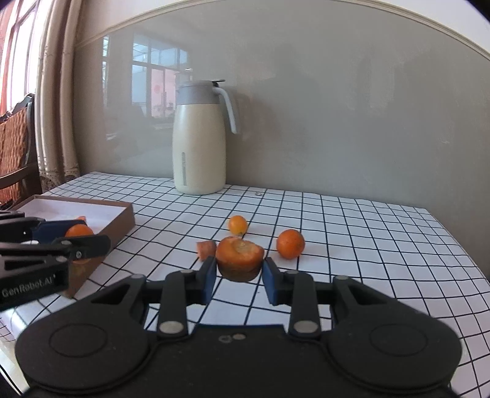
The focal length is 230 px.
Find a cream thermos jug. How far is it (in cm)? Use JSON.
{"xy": [198, 138], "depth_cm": 49.3}
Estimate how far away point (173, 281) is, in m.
0.088
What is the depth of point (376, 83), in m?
0.432
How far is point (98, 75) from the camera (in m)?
0.613
